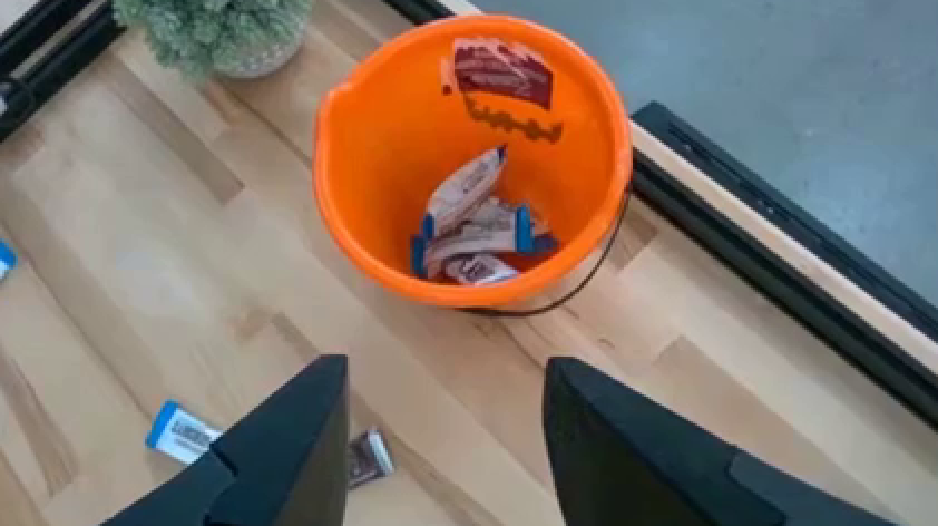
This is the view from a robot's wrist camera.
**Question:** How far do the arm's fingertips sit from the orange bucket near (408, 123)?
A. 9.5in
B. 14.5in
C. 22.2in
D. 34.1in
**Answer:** B. 14.5in

